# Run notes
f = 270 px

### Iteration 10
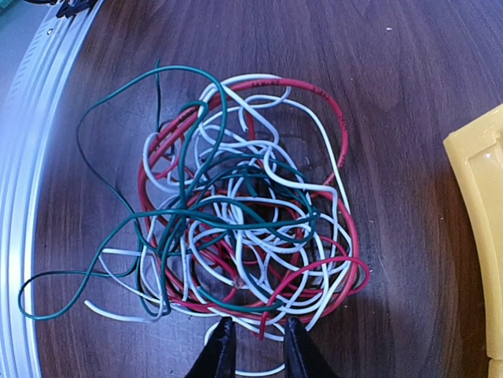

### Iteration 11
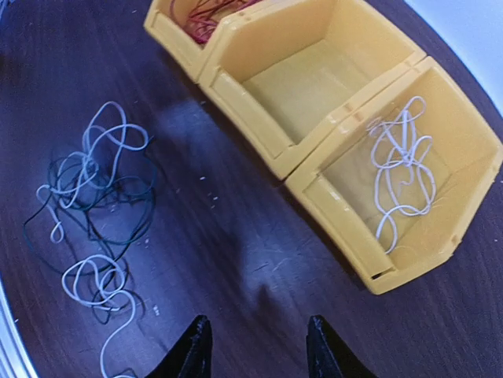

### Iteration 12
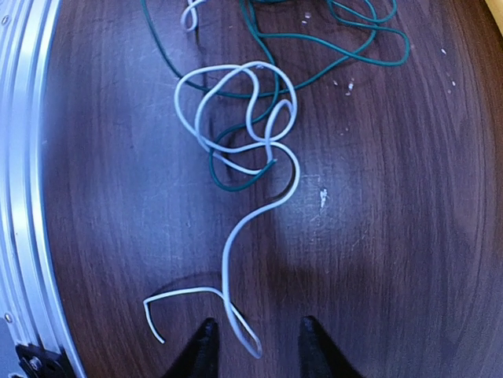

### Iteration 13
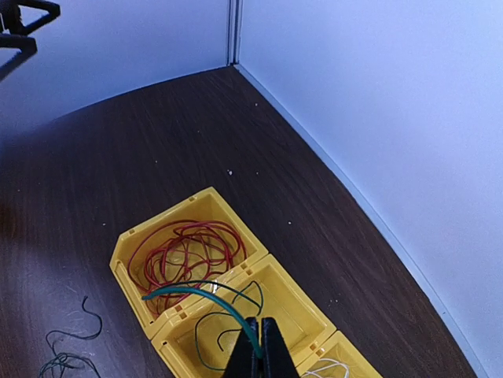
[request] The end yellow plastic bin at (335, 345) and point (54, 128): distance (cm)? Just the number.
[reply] 71.2
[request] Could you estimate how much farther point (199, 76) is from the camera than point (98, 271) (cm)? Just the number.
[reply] 31.9
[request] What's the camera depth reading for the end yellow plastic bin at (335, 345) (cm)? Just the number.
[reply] 24.9
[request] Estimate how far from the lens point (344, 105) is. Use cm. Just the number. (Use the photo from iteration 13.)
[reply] 44.7
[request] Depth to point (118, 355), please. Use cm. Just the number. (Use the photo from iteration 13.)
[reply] 27.5
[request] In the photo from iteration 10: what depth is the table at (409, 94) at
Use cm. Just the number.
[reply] 14.7
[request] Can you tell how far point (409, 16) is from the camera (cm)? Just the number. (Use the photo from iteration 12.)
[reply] 12.6
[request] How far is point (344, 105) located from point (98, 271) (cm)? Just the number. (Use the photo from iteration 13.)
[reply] 49.3
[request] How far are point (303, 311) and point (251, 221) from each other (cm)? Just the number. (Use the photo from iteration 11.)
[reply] 9.1
